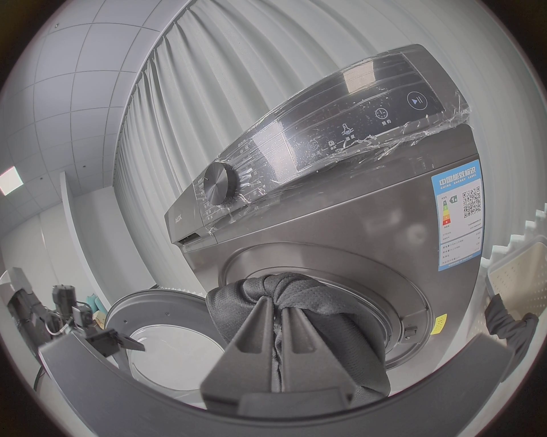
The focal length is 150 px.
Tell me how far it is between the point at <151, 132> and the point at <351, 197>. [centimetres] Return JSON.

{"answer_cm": 186.5}

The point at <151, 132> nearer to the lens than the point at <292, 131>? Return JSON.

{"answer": false}

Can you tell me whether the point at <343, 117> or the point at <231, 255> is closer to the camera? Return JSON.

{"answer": "point at <343, 117>"}

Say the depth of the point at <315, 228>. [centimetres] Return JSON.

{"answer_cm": 16.4}

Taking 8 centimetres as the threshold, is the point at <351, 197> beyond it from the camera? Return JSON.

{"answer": true}

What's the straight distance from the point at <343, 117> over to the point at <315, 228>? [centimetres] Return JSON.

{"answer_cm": 11.5}

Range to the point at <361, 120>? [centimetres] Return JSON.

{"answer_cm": 10.1}

